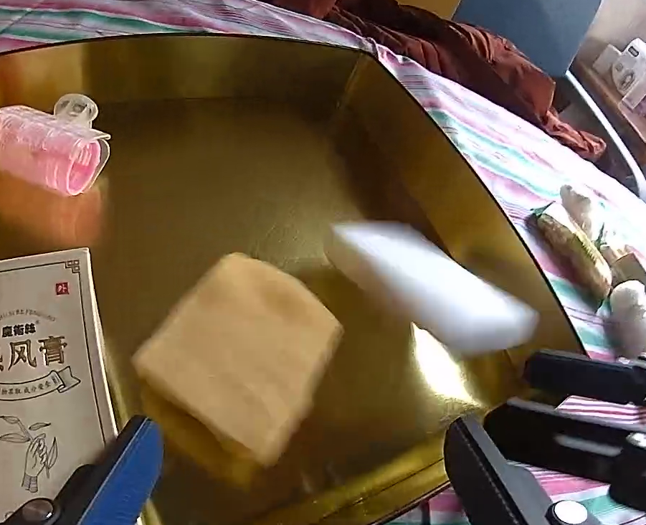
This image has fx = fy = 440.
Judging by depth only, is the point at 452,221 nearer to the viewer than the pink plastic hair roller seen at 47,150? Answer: no
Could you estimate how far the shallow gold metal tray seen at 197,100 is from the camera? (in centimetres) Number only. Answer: 29.7
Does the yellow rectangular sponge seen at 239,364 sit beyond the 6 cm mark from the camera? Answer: yes
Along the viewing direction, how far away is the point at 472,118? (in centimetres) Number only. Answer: 46.7
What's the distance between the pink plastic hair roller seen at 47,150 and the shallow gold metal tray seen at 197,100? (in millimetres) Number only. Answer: 135
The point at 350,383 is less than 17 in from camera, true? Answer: yes
